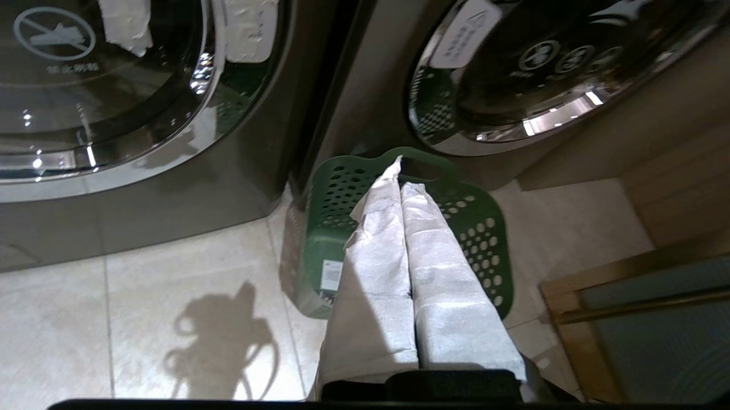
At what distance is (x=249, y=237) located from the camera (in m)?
0.878

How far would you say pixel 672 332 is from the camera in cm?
76.5

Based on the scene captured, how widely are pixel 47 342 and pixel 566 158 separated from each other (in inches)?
50.10

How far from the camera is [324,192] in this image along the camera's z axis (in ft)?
2.507

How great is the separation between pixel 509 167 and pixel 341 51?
0.665 m

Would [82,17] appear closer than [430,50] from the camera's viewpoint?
Yes

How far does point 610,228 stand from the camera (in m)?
1.244

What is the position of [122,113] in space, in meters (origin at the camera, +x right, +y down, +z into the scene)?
(-0.285, -0.115, 0.438)

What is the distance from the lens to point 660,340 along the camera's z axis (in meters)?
0.790

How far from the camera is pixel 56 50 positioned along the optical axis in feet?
1.127

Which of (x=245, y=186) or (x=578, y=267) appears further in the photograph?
(x=578, y=267)

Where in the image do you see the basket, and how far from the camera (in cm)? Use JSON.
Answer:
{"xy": [337, 228], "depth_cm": 91.3}

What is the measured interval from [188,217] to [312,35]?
0.466m

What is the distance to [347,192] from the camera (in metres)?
0.776

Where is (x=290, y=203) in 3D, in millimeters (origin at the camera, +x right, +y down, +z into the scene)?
(-185, -19, 939)

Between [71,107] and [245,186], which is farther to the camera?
[245,186]

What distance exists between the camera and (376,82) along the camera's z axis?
52.3cm

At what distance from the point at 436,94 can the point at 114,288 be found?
2.380ft
